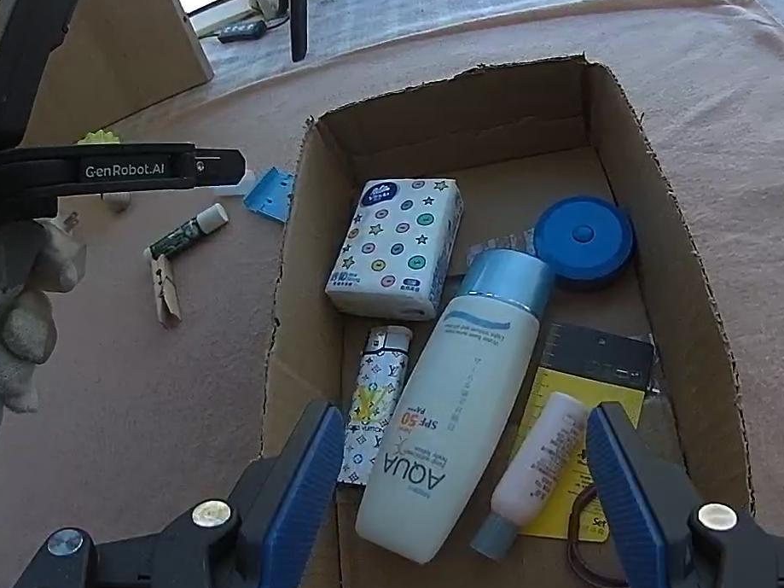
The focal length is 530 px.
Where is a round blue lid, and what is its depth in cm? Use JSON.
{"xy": [585, 236], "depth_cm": 25.2}
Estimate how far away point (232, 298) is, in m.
0.310
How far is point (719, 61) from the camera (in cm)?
33.7
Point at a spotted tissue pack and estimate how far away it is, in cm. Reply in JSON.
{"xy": [405, 221], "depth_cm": 26.2}
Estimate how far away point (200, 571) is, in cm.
6.0
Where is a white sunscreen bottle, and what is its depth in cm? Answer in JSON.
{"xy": [443, 433], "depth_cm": 20.0}
